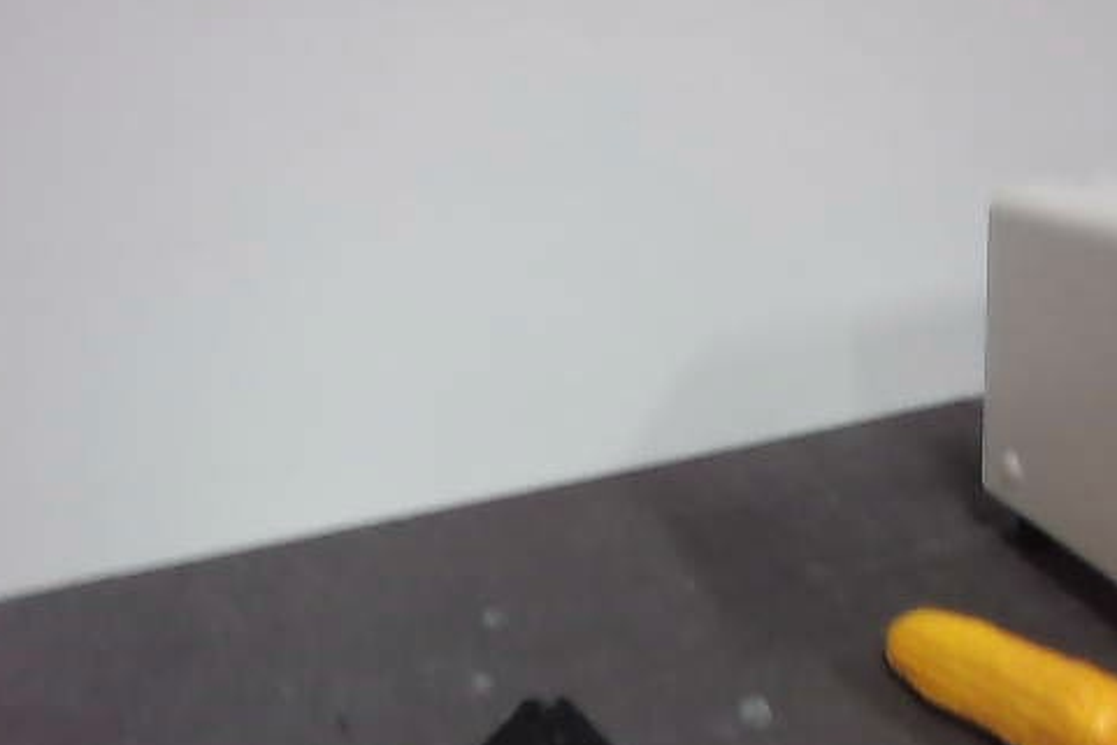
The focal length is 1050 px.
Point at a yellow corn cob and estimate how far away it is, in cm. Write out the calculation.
Pixel: (1022, 695)
Edge pixels: (999, 738), (1042, 646)
Apparent size = √((1042 - 999)² + (738 - 646)²) = 102 px
Real size ≈ 4.4 cm
Depth = focal length × real size / apparent size = 1050 × 4.4 / 102 = 45.3 cm
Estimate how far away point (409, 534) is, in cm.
76.5
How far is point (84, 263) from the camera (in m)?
0.699
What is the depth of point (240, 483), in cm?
77.5
